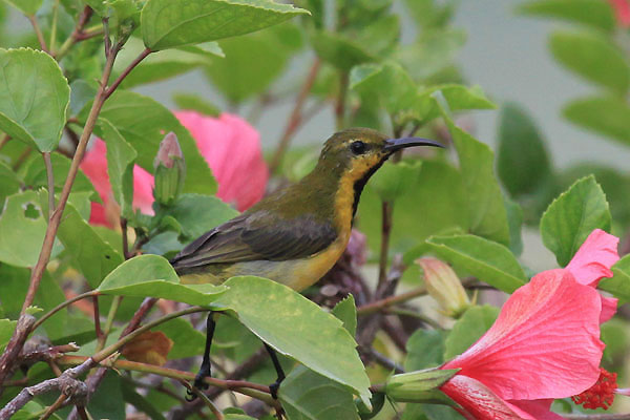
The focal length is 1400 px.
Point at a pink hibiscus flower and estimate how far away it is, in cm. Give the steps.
Pixel: (217, 151)
Edge pixels: (96, 187), (259, 151)
Size in pixels = √((259 - 96)² + (187 - 151)²) = 167 px
Real size ≈ 6.8 cm
Distance = focal length × real size / size in pixels = 1400 × 6.8 / 167 = 57.0 cm
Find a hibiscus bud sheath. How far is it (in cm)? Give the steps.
Pixel: (169, 170)
Edge pixels: (166, 205), (171, 132)
Size in pixels = √((171 - 166)² + (205 - 132)²) = 73 px
Real size ≈ 2.4 cm
Distance = focal length × real size / size in pixels = 1400 × 2.4 / 73 = 46.0 cm
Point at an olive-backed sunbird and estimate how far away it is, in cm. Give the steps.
Pixel: (293, 225)
Edge pixels: (196, 378), (423, 139)
Size in pixels = √((423 - 196)² + (378 - 139)²) = 330 px
Real size ≈ 12.5 cm
Distance = focal length × real size / size in pixels = 1400 × 12.5 / 330 = 53.0 cm
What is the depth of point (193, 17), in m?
0.408
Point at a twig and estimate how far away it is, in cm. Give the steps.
Pixel: (177, 375)
Edge pixels: (60, 358), (270, 394)
Size in pixels = √((270 - 60)² + (394 - 358)²) = 213 px
Real size ≈ 6.2 cm
Distance = focal length × real size / size in pixels = 1400 × 6.2 / 213 = 40.8 cm
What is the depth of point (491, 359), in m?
0.410
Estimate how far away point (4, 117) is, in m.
0.412
